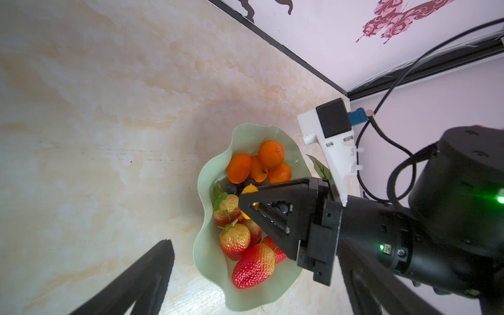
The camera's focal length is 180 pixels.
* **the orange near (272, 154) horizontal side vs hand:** Right
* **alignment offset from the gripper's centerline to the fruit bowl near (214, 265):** 43 millimetres left and 107 millimetres down
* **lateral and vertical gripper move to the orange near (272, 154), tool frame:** 29 millimetres right and 38 millimetres down
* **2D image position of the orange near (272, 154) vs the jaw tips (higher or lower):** Higher
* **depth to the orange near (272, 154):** 267 millimetres
